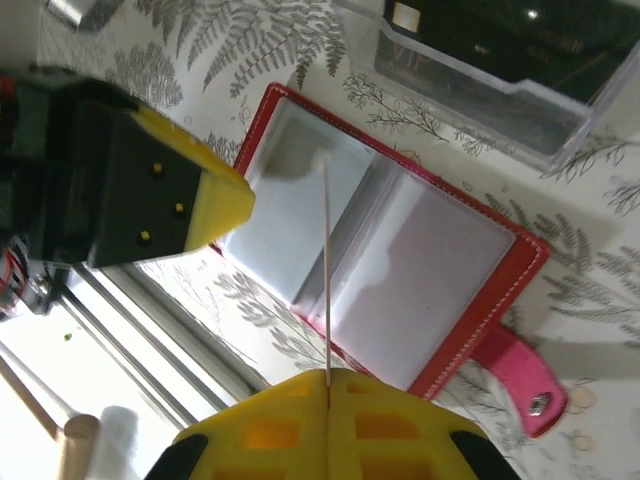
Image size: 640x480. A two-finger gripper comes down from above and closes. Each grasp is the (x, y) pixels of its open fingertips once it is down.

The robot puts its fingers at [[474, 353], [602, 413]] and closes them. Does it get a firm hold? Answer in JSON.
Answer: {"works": true}

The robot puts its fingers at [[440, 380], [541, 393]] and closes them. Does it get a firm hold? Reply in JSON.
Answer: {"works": false, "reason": "finger_hits_object"}

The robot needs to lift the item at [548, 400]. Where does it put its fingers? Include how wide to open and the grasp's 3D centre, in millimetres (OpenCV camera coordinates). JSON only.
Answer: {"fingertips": [[481, 373], [592, 384]], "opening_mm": 41, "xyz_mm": [88, 58, 162]}

